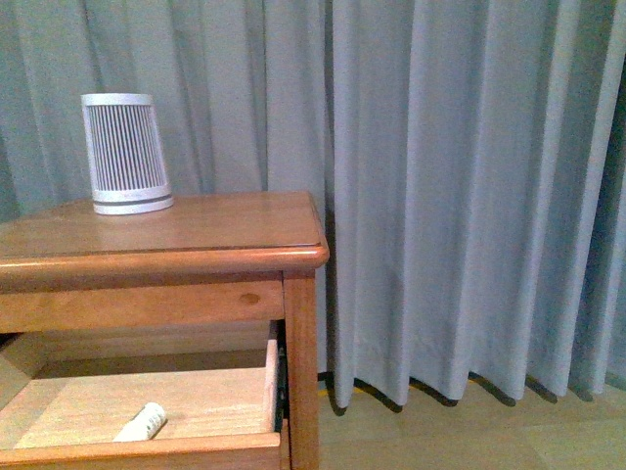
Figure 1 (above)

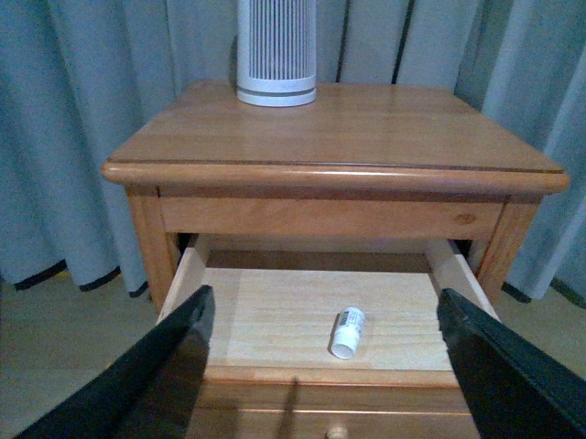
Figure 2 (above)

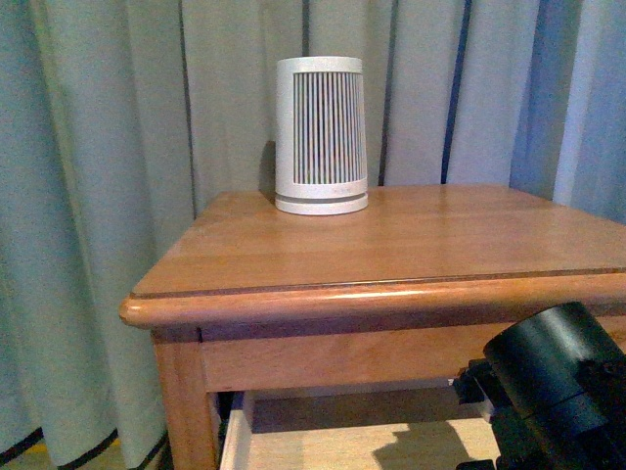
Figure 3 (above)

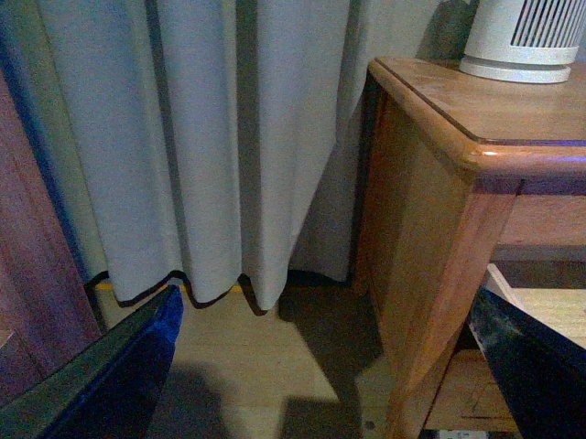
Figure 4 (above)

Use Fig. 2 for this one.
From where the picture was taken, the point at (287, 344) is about 43.5 centimetres away.
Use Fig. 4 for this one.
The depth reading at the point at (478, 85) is 46.0 centimetres.
